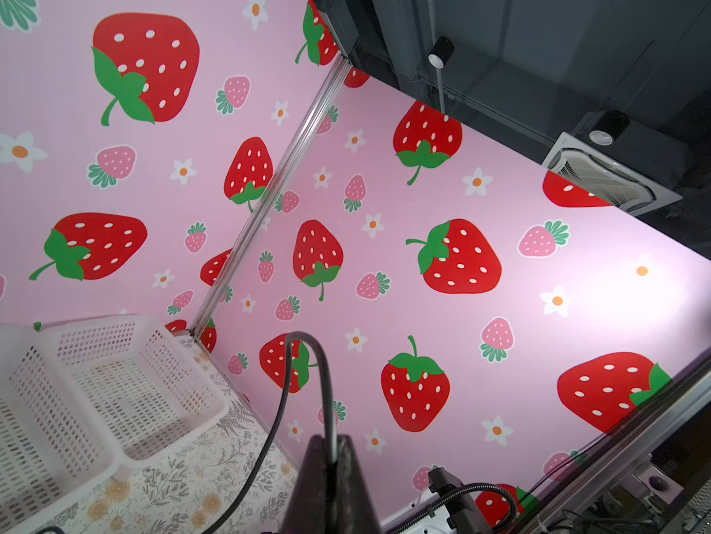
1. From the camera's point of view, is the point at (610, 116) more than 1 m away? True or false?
True
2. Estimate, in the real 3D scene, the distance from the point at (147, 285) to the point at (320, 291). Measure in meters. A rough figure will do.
0.47
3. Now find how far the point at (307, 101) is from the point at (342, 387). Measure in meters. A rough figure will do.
0.77
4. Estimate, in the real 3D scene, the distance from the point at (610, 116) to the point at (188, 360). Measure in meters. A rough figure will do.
2.99
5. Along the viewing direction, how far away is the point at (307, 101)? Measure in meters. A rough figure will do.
0.86
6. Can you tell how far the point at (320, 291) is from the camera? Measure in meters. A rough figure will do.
0.87
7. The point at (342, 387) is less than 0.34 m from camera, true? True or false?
False
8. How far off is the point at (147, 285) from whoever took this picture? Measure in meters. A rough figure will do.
0.77
